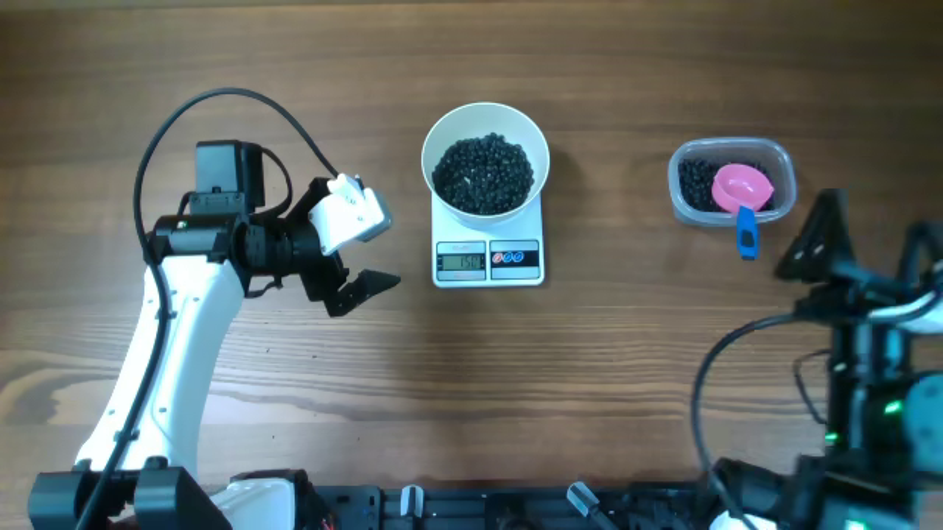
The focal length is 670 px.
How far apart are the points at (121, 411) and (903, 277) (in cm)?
62.0
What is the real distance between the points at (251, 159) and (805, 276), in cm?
48.9
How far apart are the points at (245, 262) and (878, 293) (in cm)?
49.9
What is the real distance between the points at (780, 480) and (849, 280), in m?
0.287
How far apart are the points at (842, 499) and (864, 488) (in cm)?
2.5
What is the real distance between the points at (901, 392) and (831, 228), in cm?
13.9
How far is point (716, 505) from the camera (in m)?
0.697
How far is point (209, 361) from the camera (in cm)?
50.3
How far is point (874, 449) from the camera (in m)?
0.466
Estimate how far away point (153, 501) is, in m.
0.394
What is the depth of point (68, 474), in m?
0.404
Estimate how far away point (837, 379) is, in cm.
51.9
